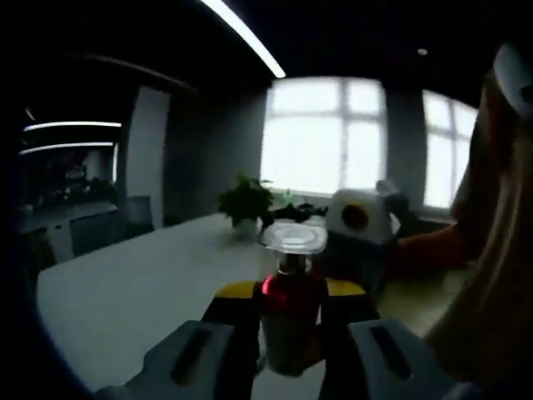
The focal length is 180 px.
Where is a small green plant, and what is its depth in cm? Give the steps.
Position in the image: (246, 202)
Opposite edges: (233, 188), (264, 215)
Apparent size = sqrt((264 - 233)^2 + (215 - 188)^2) = 41 px
Physical size ≈ 25.0 cm
Distance from the camera = focal length * physical size / apparent size = 180 * 25.0 / 41 = 109.8 cm
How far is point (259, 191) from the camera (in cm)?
105.9
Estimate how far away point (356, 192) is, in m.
0.15
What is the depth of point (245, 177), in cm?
109.5
